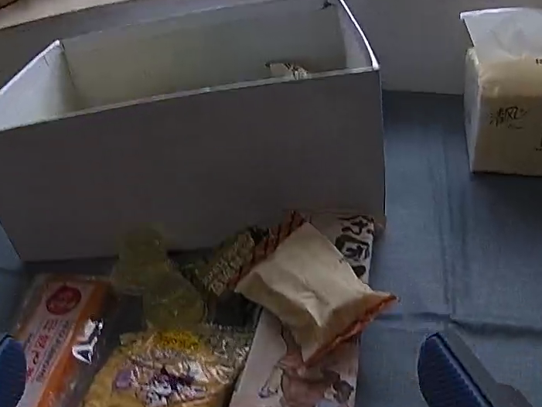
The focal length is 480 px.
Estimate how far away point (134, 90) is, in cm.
48.7
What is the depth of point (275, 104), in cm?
27.0
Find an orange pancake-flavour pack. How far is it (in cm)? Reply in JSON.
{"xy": [56, 353], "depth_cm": 27.1}
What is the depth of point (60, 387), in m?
0.254
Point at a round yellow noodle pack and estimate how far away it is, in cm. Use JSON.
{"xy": [160, 389], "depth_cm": 23.1}
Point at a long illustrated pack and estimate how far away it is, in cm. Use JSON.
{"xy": [298, 399], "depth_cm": 20.9}
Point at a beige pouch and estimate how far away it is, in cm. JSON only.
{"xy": [306, 291], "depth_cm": 23.6}
